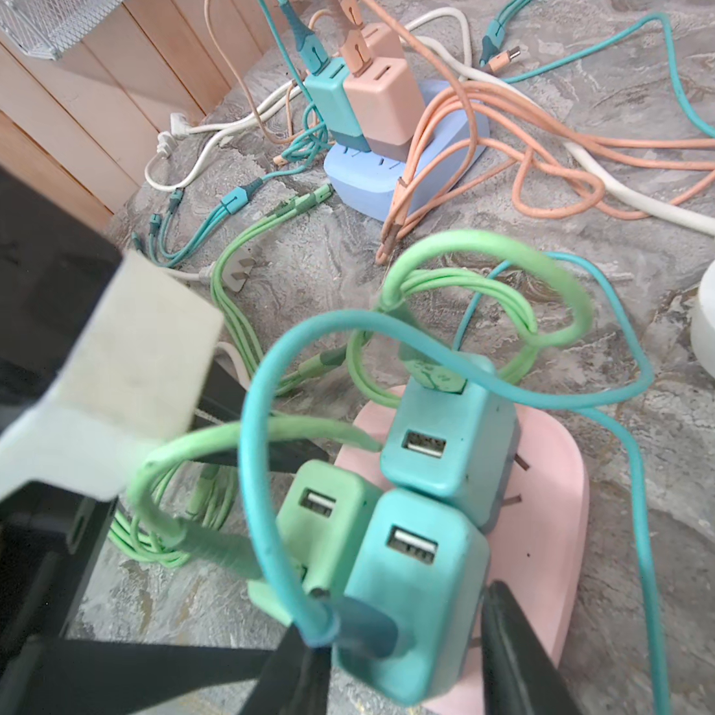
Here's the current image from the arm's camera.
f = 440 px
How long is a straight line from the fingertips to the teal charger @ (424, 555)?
1.4 cm.
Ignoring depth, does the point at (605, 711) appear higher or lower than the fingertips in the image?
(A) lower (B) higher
A
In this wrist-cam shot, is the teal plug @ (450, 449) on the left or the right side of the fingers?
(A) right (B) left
A
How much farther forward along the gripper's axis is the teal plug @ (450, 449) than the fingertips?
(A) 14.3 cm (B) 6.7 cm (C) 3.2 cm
C
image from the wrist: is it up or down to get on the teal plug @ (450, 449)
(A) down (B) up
B
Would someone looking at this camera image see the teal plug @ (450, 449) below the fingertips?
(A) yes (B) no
B
